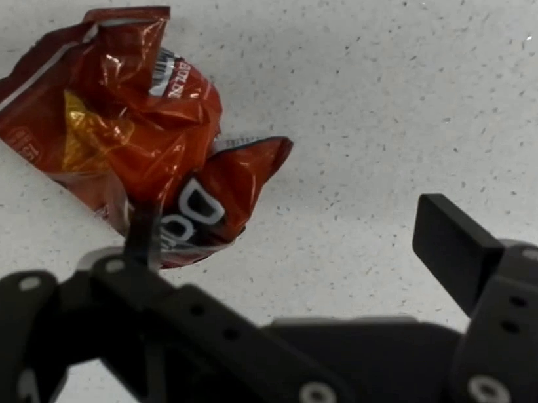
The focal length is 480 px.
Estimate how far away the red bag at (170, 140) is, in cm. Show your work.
True size ~ 11.6 cm
Edges: (39, 40), (255, 206)
Size in pixels = sqrt((255 - 39)**2 + (206 - 40)**2) = 272 px
Distance from the camera = focal length * true size / size in pixels = 480 * 11.6 / 272 = 20.5 cm
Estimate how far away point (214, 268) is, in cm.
30.2
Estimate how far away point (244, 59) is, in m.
0.238
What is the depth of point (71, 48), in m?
0.204
